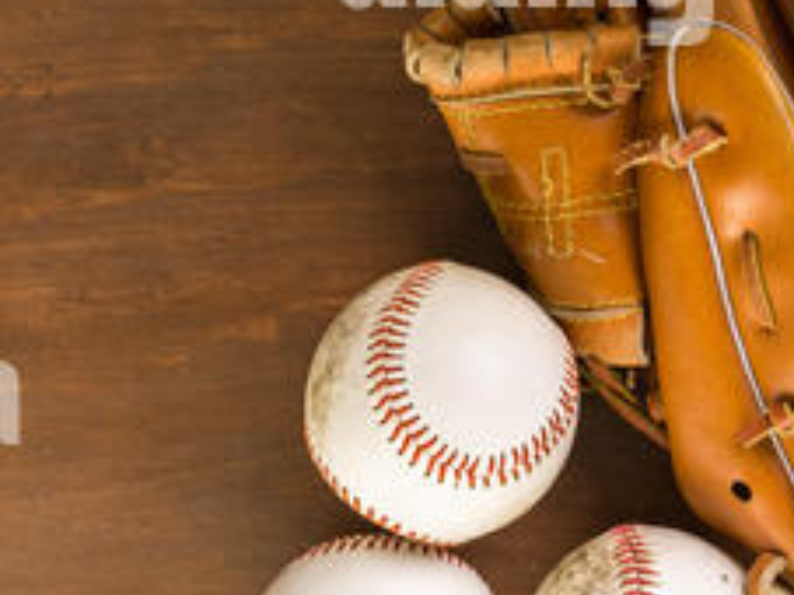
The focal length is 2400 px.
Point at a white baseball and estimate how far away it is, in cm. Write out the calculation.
Pixel: (442, 404)
Edge pixels: (372, 519), (512, 285)
Size in pixels = sqrt((512 - 372)^2 + (519 - 285)^2) = 273 px
Physical size: about 8.2 cm
Distance from the camera = focal length * physical size / size in pixels = 2400 * 8.2 / 273 = 72.1 cm
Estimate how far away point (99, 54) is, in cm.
81.8
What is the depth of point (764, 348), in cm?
73.5
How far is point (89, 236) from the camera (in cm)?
81.7
